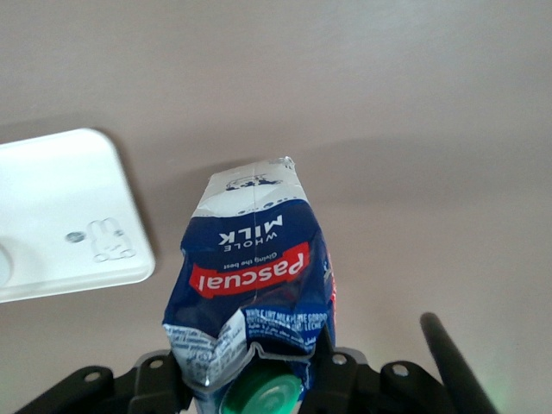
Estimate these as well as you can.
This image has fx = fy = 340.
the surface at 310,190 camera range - 43.3cm.
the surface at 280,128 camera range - 40.4cm.
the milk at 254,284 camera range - 12.3cm.
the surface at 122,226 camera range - 45.1cm.
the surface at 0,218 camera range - 45.2cm.
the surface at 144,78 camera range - 38.5cm.
